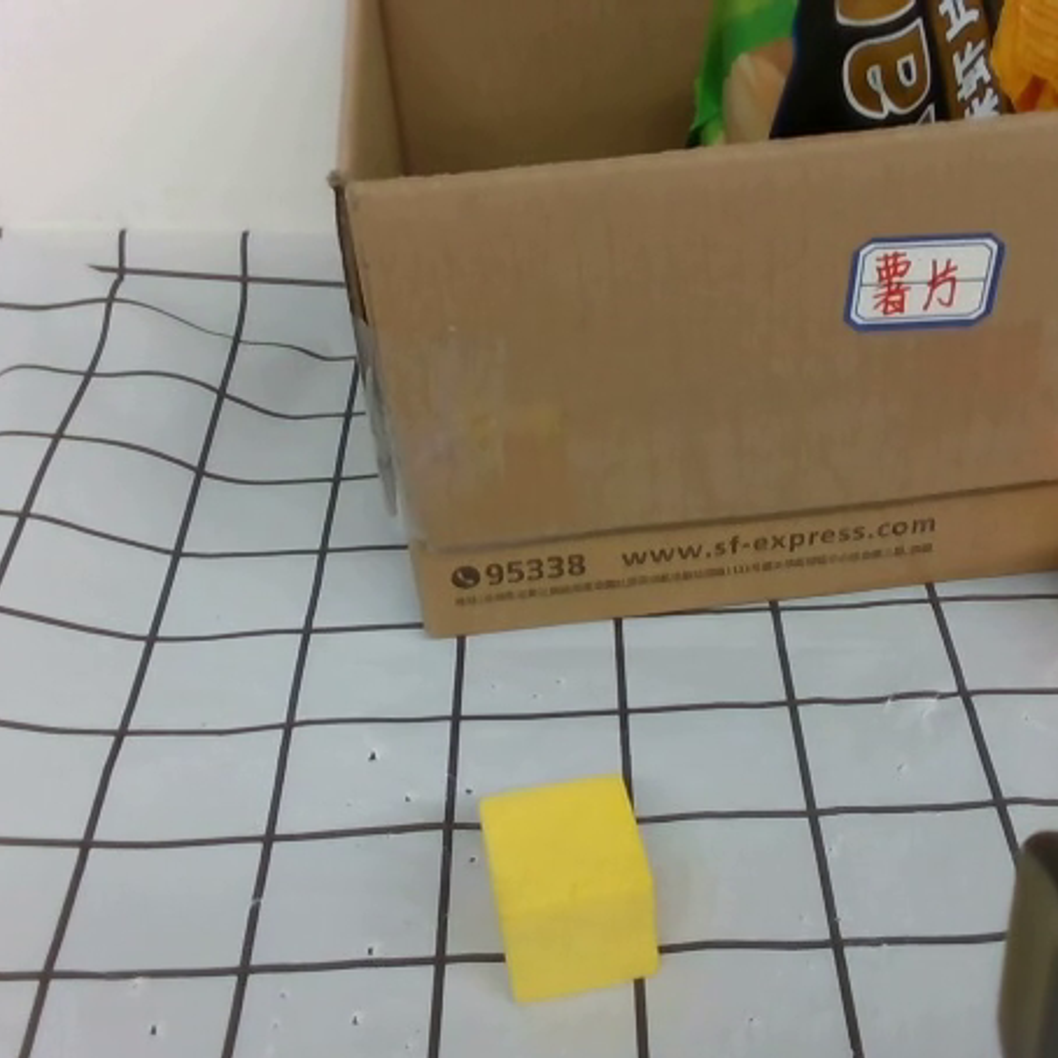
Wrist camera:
gripper opening for the yellow cube:
0.04 meters
depth reading for the yellow cube:
0.32 meters
